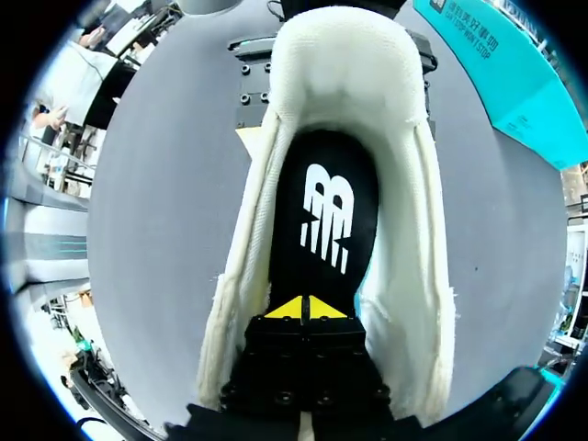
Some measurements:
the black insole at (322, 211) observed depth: 10.5 cm
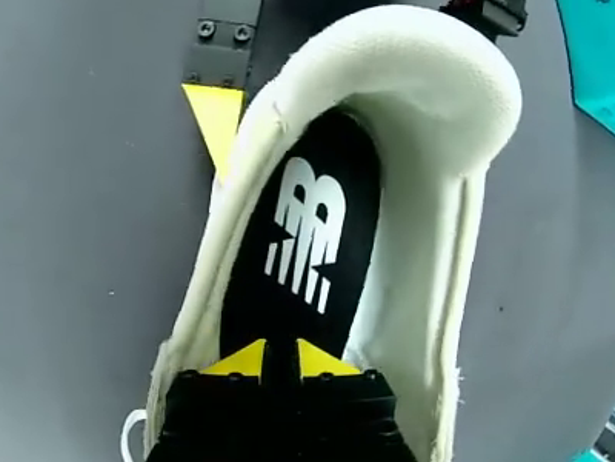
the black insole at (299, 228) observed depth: 12.1 cm
